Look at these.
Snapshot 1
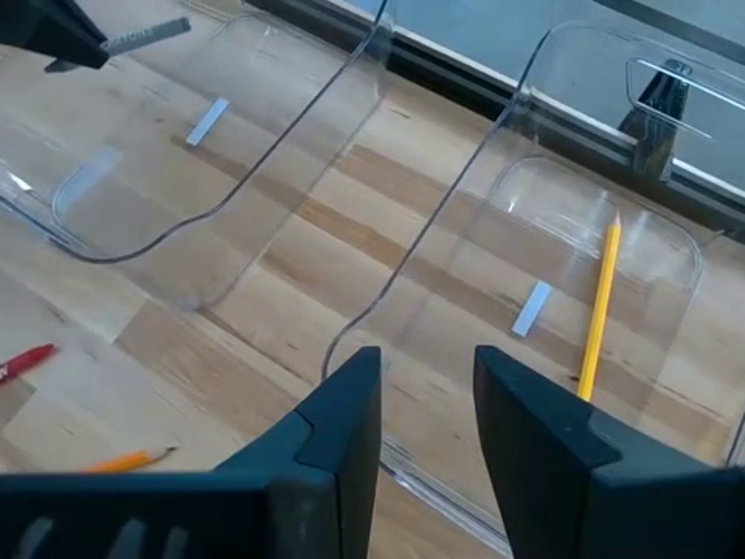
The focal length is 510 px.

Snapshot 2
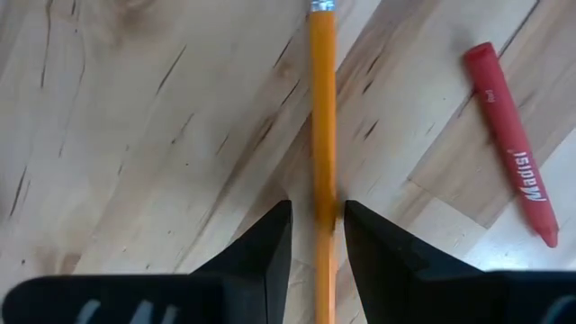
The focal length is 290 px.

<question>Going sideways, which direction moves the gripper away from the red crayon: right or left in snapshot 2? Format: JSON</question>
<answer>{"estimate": "left"}</answer>
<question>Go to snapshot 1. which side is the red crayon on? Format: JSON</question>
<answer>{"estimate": "left"}</answer>
